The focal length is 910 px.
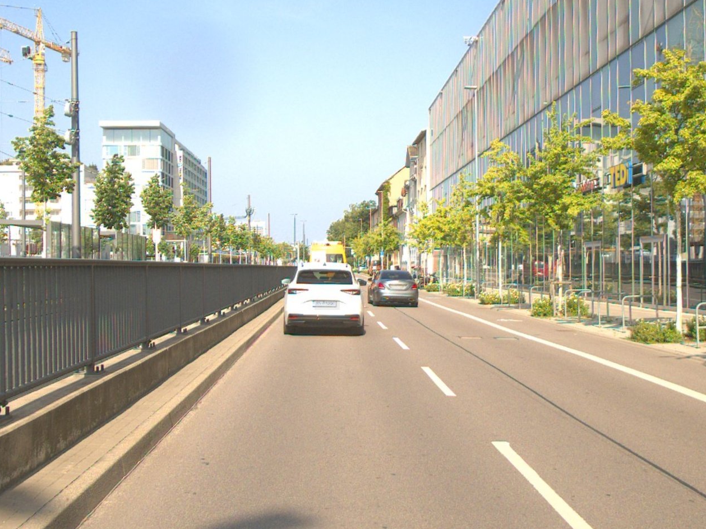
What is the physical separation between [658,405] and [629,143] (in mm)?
11159

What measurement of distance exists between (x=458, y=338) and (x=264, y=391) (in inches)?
376

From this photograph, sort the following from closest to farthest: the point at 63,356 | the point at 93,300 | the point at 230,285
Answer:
the point at 63,356 → the point at 93,300 → the point at 230,285

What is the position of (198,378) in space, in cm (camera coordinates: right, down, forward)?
(-191, 134, 1117)

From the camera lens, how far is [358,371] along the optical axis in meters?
13.3

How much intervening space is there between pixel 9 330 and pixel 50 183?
82.3 feet

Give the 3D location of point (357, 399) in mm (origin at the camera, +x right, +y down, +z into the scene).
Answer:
(50, 1497, 10583)

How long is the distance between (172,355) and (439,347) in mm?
7343

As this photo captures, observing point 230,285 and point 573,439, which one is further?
point 230,285

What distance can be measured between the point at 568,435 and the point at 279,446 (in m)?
2.77

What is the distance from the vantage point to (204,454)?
7498mm

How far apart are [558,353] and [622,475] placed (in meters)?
10.0

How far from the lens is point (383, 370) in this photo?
1354 cm

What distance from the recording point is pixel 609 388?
12050 millimetres

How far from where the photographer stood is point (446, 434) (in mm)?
8470

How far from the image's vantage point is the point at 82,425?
22.9 ft

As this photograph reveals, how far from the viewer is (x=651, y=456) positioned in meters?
7.60

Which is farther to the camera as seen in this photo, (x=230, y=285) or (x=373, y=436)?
(x=230, y=285)

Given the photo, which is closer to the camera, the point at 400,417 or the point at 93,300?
the point at 93,300

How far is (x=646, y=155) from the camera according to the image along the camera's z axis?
2049 cm

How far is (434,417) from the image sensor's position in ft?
31.1

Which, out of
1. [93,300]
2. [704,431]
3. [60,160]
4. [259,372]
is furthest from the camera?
[60,160]

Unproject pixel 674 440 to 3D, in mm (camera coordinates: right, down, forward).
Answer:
(2975, 1556, 8414)
